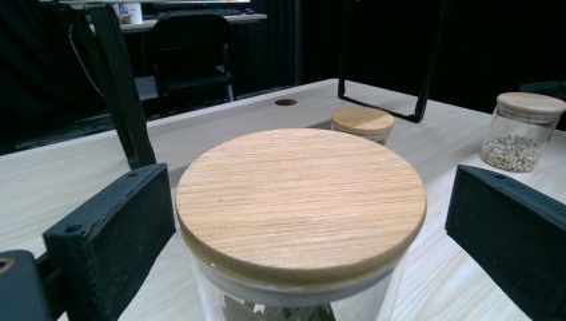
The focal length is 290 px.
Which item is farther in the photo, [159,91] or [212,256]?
[159,91]

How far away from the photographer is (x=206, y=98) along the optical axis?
239.4cm

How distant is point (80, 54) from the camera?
1.807m

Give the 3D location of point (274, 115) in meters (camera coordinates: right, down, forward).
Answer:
(-0.017, -0.089, 0.572)

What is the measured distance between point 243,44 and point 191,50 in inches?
24.74

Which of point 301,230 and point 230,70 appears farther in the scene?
point 230,70

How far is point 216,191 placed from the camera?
0.079m

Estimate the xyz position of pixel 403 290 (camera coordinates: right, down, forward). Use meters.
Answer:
(0.094, 0.101, 0.223)

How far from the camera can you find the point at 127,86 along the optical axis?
21.9cm

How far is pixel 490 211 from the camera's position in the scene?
77mm

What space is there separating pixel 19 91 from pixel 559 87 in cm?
239.7

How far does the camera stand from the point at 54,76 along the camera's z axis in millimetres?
1800

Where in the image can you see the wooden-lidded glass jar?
(301, 201)

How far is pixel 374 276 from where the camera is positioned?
6.1 centimetres

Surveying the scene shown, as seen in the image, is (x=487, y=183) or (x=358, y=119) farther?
(x=358, y=119)

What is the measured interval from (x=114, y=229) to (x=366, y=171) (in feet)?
0.223

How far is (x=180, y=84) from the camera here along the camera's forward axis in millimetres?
1646

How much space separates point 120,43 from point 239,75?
2.435 metres
